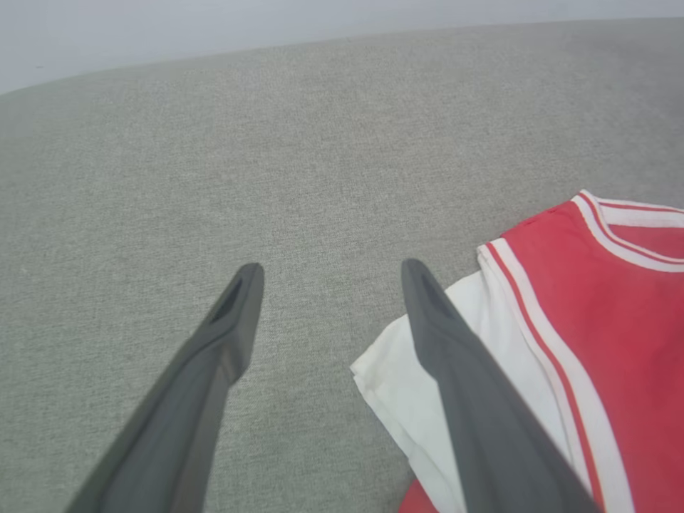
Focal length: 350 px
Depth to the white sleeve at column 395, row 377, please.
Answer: 19.5 cm
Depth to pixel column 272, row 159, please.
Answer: 27.2 cm
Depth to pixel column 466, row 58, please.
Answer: 34.3 cm
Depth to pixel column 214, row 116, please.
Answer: 30.8 cm
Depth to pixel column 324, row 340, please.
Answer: 20.4 cm
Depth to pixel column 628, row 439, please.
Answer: 15.7 cm
